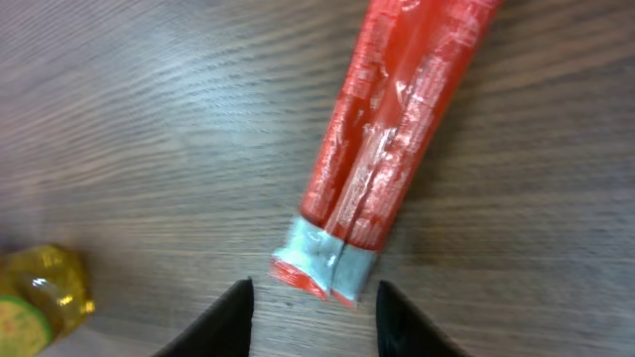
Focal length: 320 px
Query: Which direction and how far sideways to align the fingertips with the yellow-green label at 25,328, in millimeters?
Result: Roughly 150 millimeters to the left for the yellow-green label at 25,328.
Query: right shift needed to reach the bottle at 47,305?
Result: no
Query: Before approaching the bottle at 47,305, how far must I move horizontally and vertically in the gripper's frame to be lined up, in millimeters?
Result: The sideways and vertical offset from the gripper's axis to the bottle at 47,305 is 145 millimeters to the left and 64 millimeters down.
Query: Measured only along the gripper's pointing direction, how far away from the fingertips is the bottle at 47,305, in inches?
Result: About 2.2 inches.
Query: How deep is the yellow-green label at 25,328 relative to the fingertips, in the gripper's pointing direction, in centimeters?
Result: About 4.5 centimeters along the axis.
